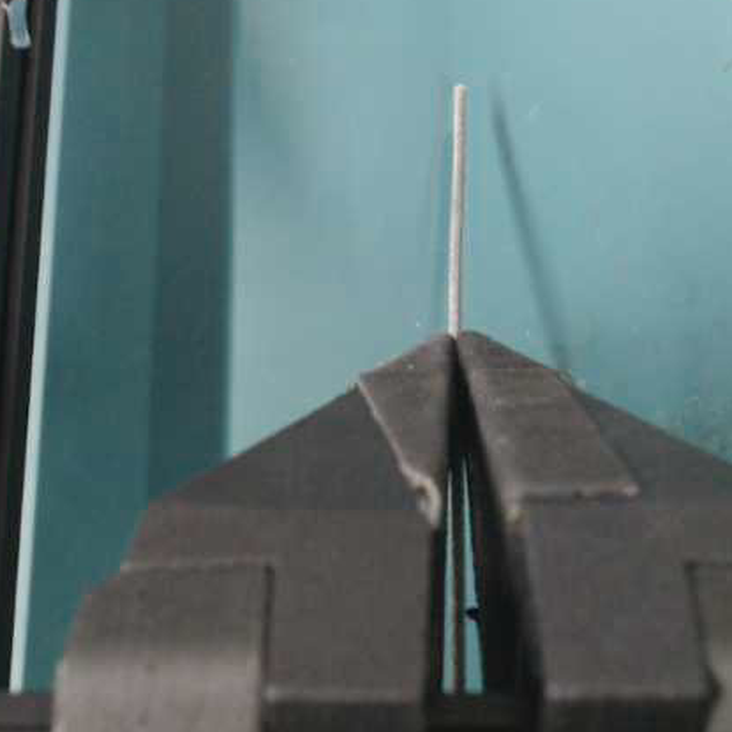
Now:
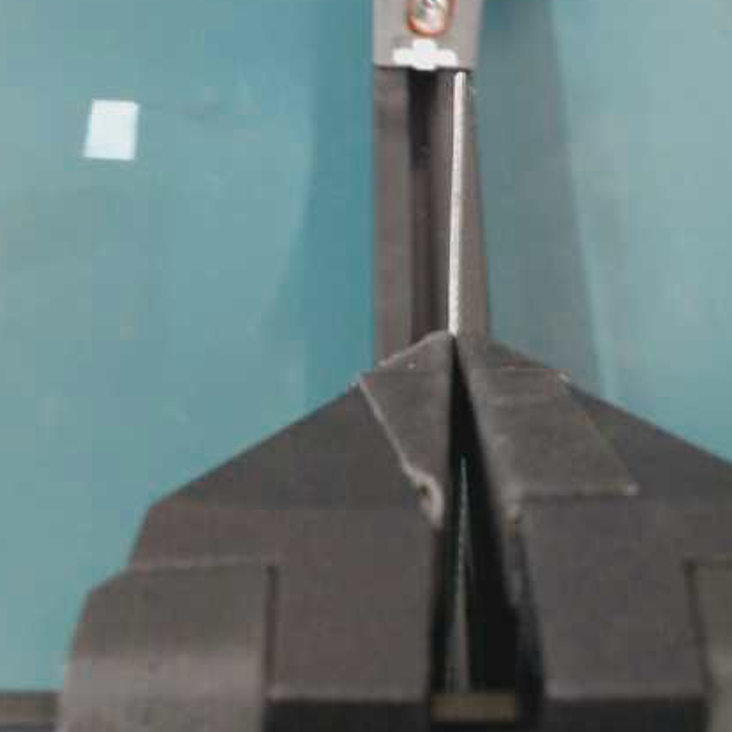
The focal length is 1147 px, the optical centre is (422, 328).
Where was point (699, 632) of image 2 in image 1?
on the gripper
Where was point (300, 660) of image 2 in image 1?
on the gripper
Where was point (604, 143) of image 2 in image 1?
out of view
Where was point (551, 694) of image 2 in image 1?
on the gripper
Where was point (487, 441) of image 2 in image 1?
on the gripper
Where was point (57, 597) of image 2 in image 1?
out of view
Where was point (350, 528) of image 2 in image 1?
on the gripper
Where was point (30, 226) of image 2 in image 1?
out of view
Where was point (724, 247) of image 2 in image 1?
[405, 134]
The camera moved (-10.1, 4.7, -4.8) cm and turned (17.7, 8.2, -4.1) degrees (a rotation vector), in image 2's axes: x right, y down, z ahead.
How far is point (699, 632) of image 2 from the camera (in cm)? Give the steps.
In image 1: it moves with the camera, so can't triangulate
Depth: about 7.7 cm
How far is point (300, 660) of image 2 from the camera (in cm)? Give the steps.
In image 1: it moves with the camera, so can't triangulate
Depth: about 7.7 cm
